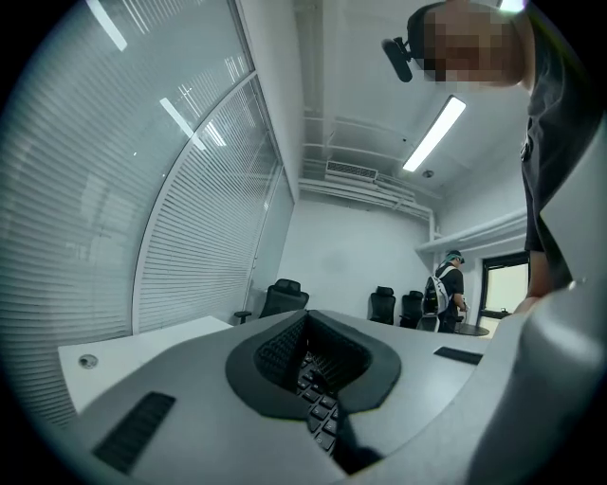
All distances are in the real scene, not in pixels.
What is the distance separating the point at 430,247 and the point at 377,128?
225.1 centimetres

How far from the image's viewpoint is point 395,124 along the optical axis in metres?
1.493

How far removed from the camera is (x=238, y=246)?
108.4 centimetres

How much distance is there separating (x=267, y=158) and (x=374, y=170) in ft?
5.539

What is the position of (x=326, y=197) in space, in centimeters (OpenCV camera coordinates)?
(46.7, -91.7, 283.1)

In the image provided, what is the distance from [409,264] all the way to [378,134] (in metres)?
2.432

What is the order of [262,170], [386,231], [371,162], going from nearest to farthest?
[262,170] < [371,162] < [386,231]

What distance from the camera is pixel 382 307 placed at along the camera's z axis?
7.226ft

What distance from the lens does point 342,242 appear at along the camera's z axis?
2616 millimetres

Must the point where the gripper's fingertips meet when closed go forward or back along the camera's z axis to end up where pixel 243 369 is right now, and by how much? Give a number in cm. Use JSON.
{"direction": "back", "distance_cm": 5.0}

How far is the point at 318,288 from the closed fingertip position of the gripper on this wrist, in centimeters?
250.2

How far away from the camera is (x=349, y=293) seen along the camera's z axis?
8.014 ft

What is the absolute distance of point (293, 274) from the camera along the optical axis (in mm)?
2525

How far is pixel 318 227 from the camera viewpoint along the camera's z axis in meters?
2.686

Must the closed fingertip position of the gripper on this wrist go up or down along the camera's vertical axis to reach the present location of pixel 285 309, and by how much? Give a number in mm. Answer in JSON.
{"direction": "down", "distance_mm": 686}

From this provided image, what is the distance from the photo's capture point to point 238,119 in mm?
695

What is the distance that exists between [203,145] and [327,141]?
2.024 metres

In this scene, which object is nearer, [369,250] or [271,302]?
[271,302]

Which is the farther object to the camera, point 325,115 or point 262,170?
point 325,115

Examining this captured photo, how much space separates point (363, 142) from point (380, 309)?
2.876m

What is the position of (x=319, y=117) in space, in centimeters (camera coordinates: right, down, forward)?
(23.7, -193.4, 180.1)

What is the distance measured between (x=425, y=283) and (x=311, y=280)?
93.52 inches

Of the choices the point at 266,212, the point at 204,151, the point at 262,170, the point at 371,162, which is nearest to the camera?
the point at 204,151

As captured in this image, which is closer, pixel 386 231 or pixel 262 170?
pixel 262 170

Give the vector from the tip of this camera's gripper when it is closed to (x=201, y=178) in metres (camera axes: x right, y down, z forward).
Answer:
(-0.522, -0.374, 0.485)

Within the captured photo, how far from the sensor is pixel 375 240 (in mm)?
2601

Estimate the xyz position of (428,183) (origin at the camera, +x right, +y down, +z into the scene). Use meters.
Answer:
(2.477, -1.178, 2.202)
